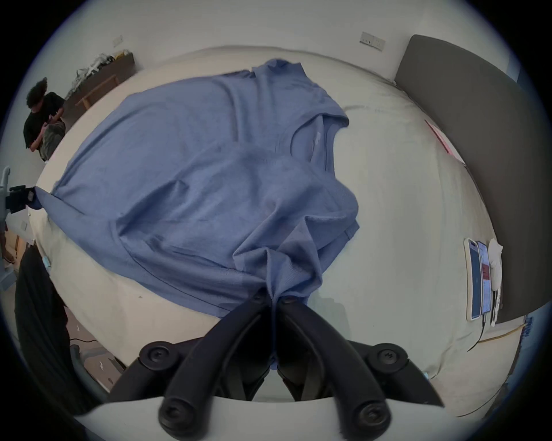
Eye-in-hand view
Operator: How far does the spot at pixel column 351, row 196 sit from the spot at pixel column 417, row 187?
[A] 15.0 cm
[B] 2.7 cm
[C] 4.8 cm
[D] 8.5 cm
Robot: A
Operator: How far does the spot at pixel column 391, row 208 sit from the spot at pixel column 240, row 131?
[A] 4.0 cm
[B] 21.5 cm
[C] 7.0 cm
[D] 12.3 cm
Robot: B
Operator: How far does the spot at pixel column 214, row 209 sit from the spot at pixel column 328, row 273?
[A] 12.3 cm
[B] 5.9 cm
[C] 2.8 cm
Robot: A
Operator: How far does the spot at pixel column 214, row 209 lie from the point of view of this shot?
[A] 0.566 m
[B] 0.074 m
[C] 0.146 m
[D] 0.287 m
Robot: C
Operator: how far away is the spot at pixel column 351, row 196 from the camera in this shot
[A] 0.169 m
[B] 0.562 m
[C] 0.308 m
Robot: A
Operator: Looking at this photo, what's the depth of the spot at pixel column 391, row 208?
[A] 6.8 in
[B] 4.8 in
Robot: A
